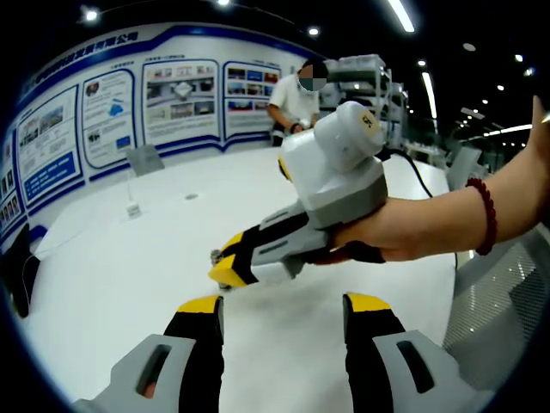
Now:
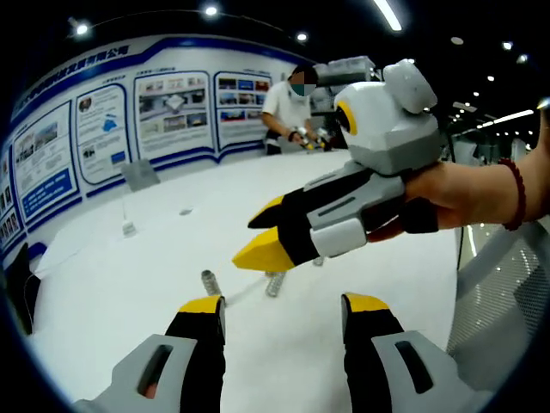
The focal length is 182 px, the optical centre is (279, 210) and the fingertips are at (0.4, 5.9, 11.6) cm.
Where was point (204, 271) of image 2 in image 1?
[214, 250]
